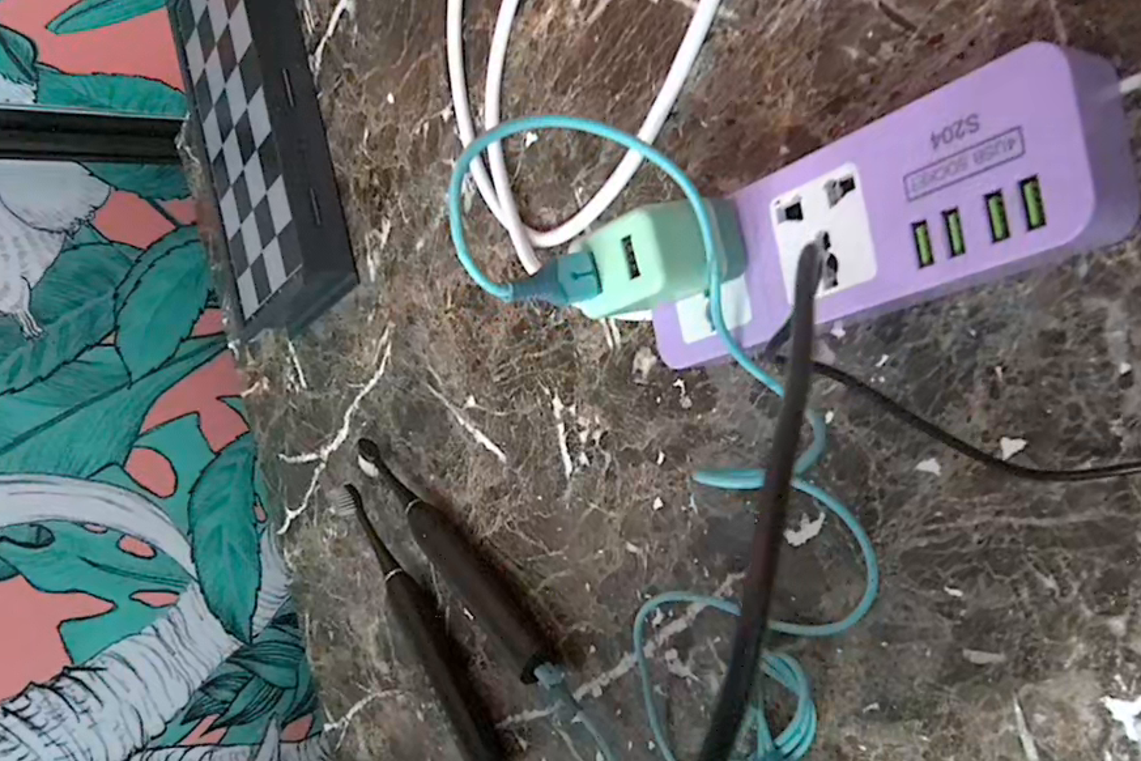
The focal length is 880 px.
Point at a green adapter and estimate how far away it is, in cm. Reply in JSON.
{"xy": [652, 267], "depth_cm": 27.0}
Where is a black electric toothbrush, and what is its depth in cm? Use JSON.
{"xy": [409, 606], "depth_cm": 56.0}
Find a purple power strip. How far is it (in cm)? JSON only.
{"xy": [984, 181], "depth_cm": 23.8}
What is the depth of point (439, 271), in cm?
50.3
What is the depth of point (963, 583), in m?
0.29
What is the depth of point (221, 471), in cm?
79.9
